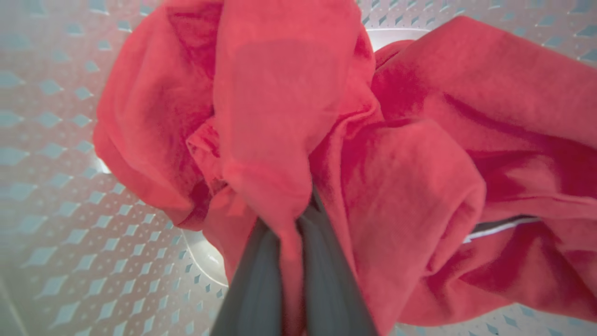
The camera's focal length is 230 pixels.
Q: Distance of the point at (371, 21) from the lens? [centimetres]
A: 14.7 cm
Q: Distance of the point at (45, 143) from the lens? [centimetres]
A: 8.6 cm
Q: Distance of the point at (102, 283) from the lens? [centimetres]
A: 10.4 cm
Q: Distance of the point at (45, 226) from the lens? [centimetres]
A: 8.5 cm
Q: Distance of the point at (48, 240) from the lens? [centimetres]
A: 8.5 cm
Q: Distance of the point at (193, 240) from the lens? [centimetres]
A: 17.6 cm
